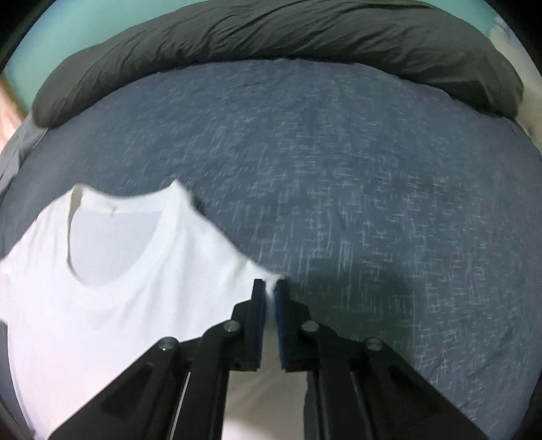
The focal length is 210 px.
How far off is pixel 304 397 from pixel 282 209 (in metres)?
0.142

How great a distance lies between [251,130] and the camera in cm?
21.9

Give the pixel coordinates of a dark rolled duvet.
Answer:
(271,37)

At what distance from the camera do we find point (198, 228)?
149 millimetres

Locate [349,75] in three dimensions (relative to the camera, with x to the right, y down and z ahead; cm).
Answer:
(15.4, -29.9, 29.2)

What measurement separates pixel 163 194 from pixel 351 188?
0.173 meters

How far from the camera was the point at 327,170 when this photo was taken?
183 mm

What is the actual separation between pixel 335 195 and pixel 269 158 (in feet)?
0.245

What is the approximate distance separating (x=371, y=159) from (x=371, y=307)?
0.477 feet

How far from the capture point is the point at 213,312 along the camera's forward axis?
0.416 feet

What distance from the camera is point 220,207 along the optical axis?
0.564 feet

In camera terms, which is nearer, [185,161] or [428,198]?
[428,198]

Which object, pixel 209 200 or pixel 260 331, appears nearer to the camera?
pixel 260 331

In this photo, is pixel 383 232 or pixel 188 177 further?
pixel 188 177

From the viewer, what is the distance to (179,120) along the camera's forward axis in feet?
0.809

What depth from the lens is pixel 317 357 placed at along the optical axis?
64 millimetres

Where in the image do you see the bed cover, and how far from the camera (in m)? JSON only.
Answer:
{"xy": [338, 169], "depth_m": 0.183}

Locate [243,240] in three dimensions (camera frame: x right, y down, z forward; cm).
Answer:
(-1.9, 0.7, 15.7)

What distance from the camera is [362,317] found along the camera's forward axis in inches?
4.90

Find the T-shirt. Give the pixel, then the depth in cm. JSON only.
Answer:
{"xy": [135, 288], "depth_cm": 13.5}
